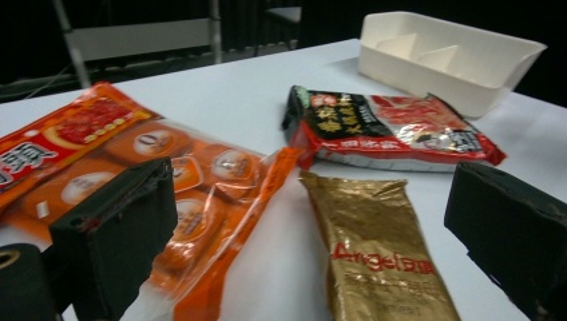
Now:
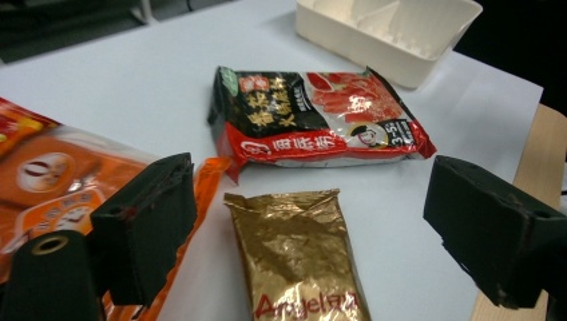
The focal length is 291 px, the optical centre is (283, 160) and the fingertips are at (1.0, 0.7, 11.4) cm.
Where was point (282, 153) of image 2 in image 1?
[351, 148]
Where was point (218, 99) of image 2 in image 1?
[293, 108]
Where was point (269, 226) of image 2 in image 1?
[341, 201]
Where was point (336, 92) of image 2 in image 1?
[399, 109]
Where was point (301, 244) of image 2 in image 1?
[373, 214]
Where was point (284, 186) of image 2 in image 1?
[352, 176]
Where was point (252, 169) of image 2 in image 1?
[320, 164]
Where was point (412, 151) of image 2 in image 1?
[480, 158]
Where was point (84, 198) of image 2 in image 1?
[182, 162]
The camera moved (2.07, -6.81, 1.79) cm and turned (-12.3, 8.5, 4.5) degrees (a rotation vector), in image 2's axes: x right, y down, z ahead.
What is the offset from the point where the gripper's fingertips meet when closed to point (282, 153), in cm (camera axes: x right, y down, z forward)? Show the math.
Match in image 1: (351, 148)
Lens distortion: small
With the camera's turn undone = (351, 148) rotated by (12.3, -8.5, -4.5) degrees = (304, 81)
Disparity in y = 81 - 153 = -72 px
Pixels from centre = 81 - 160 = -79 px
Depth = (focal length × move down - pixels from centre × move ahead) / disparity = (291 × (-6.81) - (-79) × 1.79) / (-72) = (-1981.71 - (-141.41)) / (-72) = -1840.3 / (-72) = 25.6 cm
Right of the camera = (x - centre x) × depth / focal length = (282 - 283) × 25.6 / 291 = -0.1 cm
Down from the camera = (y - centre y) × depth / focal length = (153 - 160) × 25.6 / 291 = -0.6 cm
Offset = (right, down, depth) - fingertips = (-0.1, -0.6, 25.6) - (1.0, 0.7, 11.4) = (-1.1, -1.3, 14.2) cm
Between the fingers? no
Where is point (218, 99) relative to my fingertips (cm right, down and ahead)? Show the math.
Match in image 1: (293, 108)
Lens distortion: small
With the camera's turn undone = (293, 108) rotated by (12.3, -8.5, -4.5) degrees = (242, 40)
Disparity in y = 40 - 99 = -59 px
Pixels from centre = 40 - 160 = -120 px
Depth = (focal length × move down - pixels from centre × move ahead) / disparity = (291 × (-6.81) - (-120) × 1.79) / (-59) = (-1981.71 - (-214.8)) / (-59) = -1766.91 / (-59) = 29.9 cm
Right of the camera = (x - centre x) × depth / focal length = (218 - 283) × 29.9 / 291 = -6.7 cm
Down from the camera = (y - centre y) × depth / focal length = (99 - 160) × 29.9 / 291 = -6.3 cm
Offset = (right, down, depth) - fingertips = (-6.7, -6.3, 29.9) - (1.0, 0.7, 11.4) = (-7.7, -7.0, 18.5) cm
Between the fingers? no
